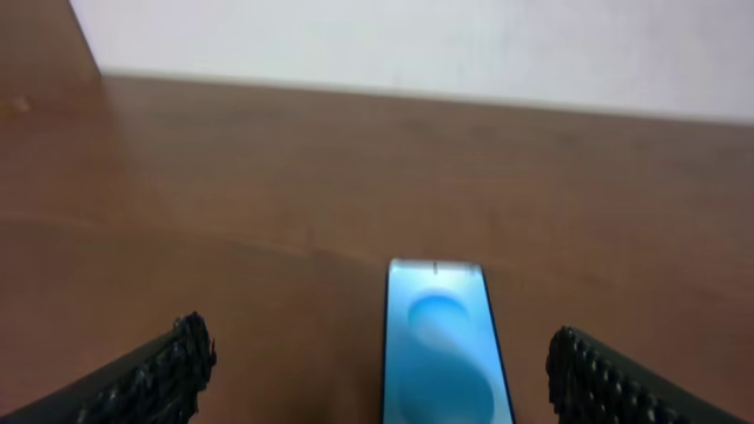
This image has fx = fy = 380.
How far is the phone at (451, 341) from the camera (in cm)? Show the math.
Physical span ≈ 7.2 cm
Opposite edges: (384, 341), (496, 341)
Apparent span = 496 - 384 = 112 px
Depth = focal length × physical span / apparent span = 380 × 7.2 / 112 = 24.4 cm
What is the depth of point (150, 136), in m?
0.457
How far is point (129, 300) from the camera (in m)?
0.271
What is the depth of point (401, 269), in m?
0.291
